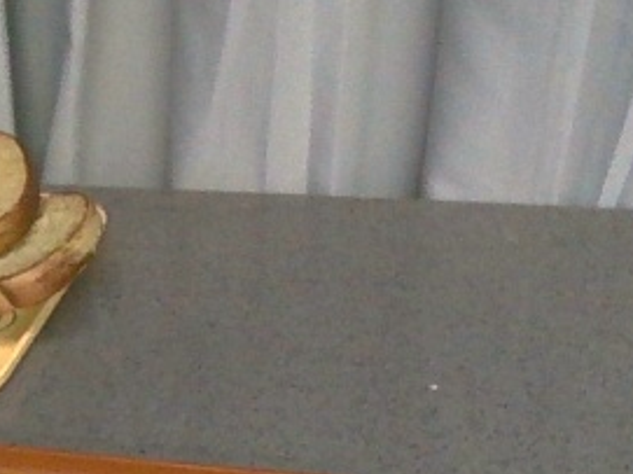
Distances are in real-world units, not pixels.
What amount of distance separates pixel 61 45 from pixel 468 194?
309mm

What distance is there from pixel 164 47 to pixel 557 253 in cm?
30.2

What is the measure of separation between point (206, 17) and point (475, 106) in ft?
0.622

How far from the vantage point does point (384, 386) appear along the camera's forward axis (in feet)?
1.683

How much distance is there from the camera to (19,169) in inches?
19.51

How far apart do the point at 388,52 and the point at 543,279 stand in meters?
0.187

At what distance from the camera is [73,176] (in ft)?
2.319

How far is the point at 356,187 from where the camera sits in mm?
715

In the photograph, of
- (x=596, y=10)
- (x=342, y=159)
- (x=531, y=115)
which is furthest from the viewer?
(x=342, y=159)

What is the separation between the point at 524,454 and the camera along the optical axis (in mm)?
475

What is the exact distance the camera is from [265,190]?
2.309 feet

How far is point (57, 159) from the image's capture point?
27.43 inches

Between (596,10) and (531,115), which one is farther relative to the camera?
(531,115)

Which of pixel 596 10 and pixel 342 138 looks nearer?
pixel 596 10

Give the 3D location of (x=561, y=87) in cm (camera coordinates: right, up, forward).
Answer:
(15.6, 9.5, 63.8)

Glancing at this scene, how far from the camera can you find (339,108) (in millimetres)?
674

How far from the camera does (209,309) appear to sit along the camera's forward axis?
568mm

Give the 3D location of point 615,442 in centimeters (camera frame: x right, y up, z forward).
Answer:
(14.9, -10.5, 48.8)

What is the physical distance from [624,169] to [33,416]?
0.439 m

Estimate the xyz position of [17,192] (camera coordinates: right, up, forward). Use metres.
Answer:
(-0.159, 0.024, 0.482)

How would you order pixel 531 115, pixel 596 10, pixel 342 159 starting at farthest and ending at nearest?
pixel 342 159
pixel 531 115
pixel 596 10

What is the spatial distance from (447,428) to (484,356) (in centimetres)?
7.1

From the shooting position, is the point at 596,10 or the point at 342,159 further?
the point at 342,159
